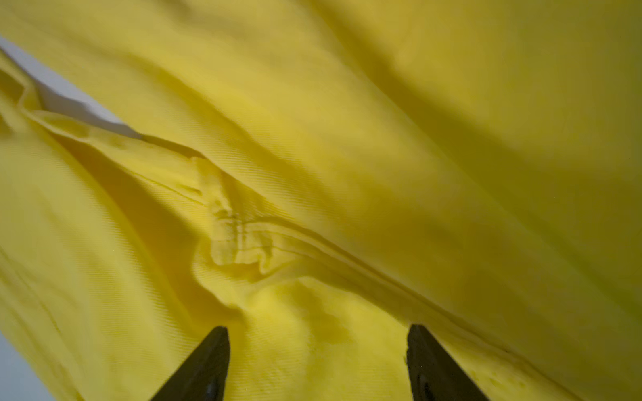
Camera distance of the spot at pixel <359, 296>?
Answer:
The spot at pixel <359, 296> sits about 133 millimetres away.
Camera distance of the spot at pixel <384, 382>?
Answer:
The spot at pixel <384, 382> sits about 143 millimetres away.
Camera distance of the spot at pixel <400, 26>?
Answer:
The spot at pixel <400, 26> sits about 134 millimetres away.
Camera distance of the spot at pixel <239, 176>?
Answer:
The spot at pixel <239, 176> sits about 138 millimetres away.
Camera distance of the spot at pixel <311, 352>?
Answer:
The spot at pixel <311, 352> sits about 140 millimetres away.
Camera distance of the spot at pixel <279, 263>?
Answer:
The spot at pixel <279, 263> sits about 138 millimetres away.
